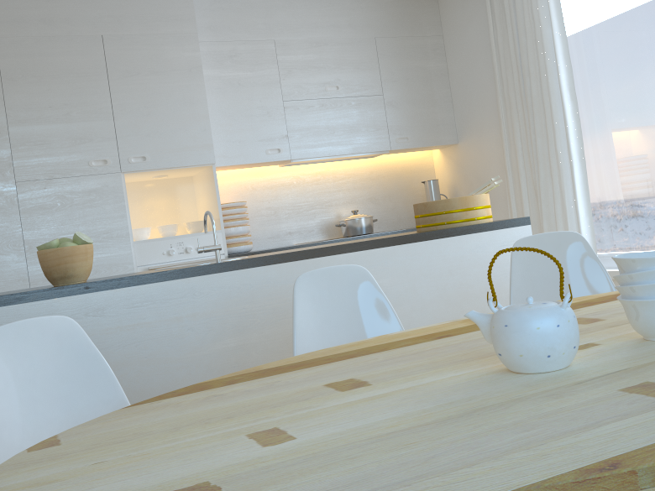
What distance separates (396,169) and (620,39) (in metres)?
2.12

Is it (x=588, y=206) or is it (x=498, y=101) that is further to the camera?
(x=498, y=101)

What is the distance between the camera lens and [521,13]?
15.7 feet

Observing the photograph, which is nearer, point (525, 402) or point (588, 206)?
point (525, 402)

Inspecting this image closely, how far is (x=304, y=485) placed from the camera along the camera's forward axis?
854 mm

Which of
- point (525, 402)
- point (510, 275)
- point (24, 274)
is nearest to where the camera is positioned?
point (525, 402)

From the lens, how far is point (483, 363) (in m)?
1.39

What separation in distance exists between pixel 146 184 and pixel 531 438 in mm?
4575

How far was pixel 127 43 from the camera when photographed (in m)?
4.59

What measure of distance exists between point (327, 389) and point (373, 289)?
1047 millimetres

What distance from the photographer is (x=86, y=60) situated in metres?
4.49

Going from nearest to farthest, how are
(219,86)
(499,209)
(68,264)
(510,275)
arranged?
(510,275) < (68,264) < (219,86) < (499,209)

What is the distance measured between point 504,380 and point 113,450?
0.63 meters

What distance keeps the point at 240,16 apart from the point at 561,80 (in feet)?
7.18

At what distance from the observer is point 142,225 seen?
515 cm

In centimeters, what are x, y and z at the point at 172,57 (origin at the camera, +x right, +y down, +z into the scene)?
(-98, -120, 470)

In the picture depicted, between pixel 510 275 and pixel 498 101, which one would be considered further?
pixel 498 101

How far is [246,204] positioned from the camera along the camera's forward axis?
5.47 m

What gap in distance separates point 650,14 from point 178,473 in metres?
4.01

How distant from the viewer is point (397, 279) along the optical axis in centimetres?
323

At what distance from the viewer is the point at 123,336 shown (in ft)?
9.08

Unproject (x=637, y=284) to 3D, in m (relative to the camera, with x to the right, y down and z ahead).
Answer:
(0.57, 0.07, 1.36)

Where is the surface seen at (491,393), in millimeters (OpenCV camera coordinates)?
(254, 229, 1157)
